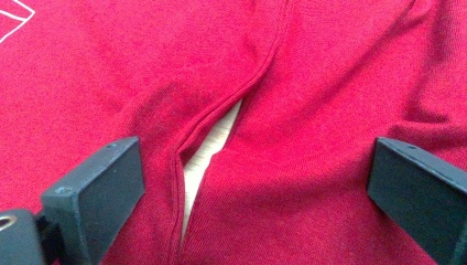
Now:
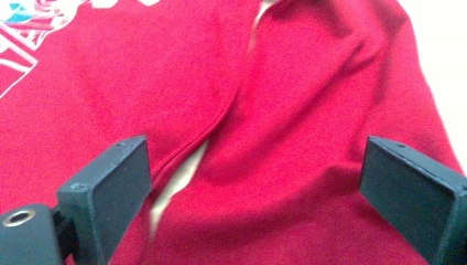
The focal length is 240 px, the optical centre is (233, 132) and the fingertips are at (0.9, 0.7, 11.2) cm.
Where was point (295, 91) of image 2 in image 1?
[340, 50]
